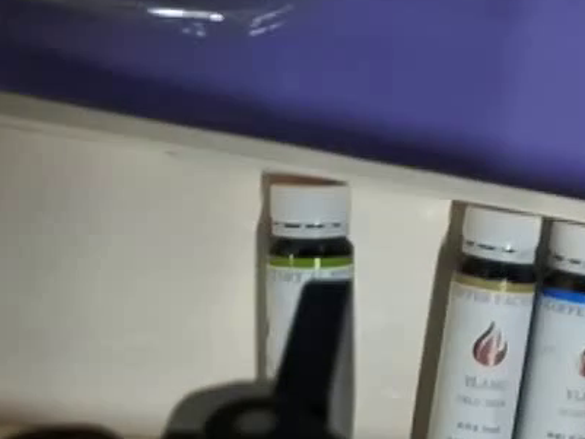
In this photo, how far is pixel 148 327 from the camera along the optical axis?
301mm

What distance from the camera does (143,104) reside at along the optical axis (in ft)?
0.97

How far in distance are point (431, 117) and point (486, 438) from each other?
0.304 feet

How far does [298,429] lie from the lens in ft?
0.38

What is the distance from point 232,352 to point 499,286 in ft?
0.25

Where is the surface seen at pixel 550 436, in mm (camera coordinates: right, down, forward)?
(73, 62, 297)

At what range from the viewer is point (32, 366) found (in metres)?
0.30

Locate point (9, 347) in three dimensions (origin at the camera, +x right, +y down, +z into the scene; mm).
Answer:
(-73, 34, 297)

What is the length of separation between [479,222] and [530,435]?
0.06m

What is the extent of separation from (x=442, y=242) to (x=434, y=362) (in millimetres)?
35

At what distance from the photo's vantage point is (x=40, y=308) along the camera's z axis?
29.7cm

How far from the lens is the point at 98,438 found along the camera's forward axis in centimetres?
11.6

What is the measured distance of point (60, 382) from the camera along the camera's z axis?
300 mm

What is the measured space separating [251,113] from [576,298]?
10.4 centimetres

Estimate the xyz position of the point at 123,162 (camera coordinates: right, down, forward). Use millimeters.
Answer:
(-44, -15, 296)

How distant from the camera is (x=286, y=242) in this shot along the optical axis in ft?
0.95

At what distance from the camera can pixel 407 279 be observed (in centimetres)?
30.7
